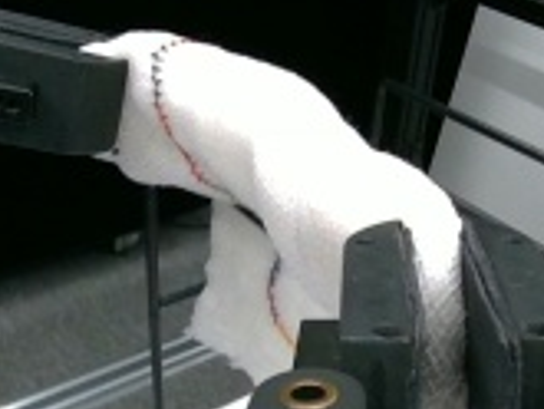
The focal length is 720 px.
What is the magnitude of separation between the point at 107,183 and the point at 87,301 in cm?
27.9

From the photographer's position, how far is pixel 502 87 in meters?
1.579

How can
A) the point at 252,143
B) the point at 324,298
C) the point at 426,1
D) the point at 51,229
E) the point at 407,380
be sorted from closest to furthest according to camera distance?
the point at 407,380, the point at 324,298, the point at 252,143, the point at 426,1, the point at 51,229

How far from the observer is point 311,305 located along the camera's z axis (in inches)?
5.60

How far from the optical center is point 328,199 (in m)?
0.123

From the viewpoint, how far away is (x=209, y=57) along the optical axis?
6.90 inches

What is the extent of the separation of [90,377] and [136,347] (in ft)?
0.368

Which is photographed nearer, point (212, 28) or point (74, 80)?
point (74, 80)

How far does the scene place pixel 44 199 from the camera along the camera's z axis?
57.80 inches

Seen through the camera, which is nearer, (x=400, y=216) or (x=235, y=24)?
(x=400, y=216)

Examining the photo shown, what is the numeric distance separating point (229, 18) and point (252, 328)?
4.171 feet

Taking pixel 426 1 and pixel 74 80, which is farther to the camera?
pixel 426 1

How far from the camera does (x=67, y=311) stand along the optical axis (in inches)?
62.35

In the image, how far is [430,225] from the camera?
0.108m

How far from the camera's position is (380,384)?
75 mm

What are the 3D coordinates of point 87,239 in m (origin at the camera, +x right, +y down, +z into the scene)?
(-0.382, 0.075, 1.576)

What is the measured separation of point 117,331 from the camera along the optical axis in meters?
1.534

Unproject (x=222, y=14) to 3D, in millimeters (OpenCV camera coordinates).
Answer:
(-86, -349, 1363)

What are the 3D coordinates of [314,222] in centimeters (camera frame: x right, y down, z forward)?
(0.8, 0.3, 12.6)

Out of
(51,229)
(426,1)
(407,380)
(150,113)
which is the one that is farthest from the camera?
(51,229)

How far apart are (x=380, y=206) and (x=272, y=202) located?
0.111 ft

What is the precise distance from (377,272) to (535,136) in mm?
1561

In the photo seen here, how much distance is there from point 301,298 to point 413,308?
2.49 inches
